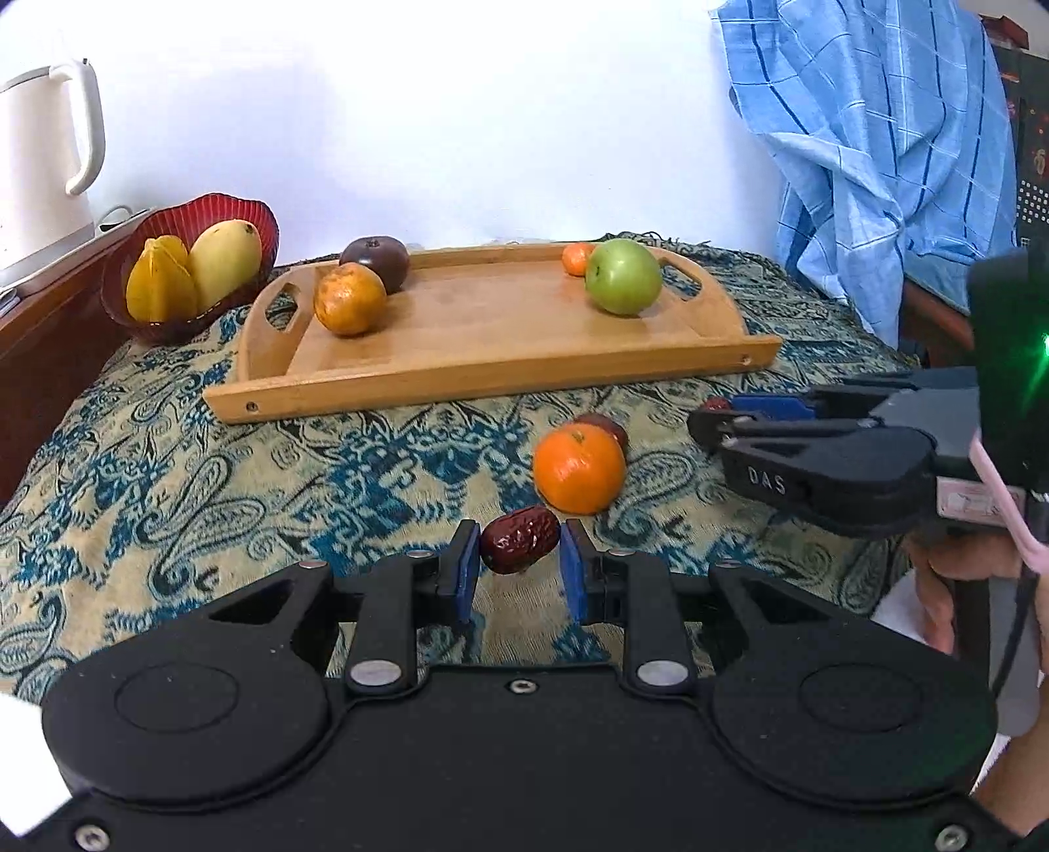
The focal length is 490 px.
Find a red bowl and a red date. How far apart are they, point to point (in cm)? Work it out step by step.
Red bowl: pixel (175, 332), depth ~ 38.0 cm
Red date: pixel (520, 539), depth ~ 14.3 cm
Offset across the image ~ 35.1 cm
Depth offset = 38.0 - 14.3 = 23.7 cm
Total distance = sqrt(offset across the image**2 + depth offset**2) = sqrt(35.1**2 + 23.7**2) = 42.4 cm
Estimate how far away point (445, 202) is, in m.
0.648
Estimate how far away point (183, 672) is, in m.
0.050
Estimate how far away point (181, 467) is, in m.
0.238
